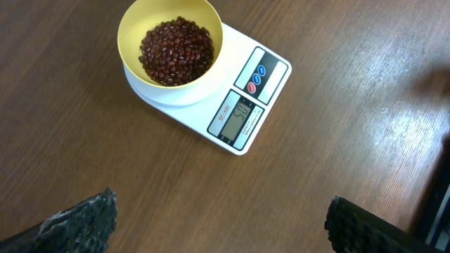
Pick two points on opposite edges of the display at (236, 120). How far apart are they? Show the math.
Physical span ≈ 5.1 cm
Endpoints: (227, 137), (245, 104)
Apparent span = sqrt((245 - 227)^2 + (137 - 104)^2) = 38 px
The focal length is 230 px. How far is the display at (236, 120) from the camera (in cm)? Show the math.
Depth = focal length * physical span / apparent span = 230 * 5.1 / 38 = 30.9 cm
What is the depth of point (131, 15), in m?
0.265
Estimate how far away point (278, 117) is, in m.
0.333
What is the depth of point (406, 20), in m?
0.358
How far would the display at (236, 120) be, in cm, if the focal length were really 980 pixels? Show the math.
Depth = focal length * physical span / apparent span = 980 * 5.1 / 38 = 131.5 cm
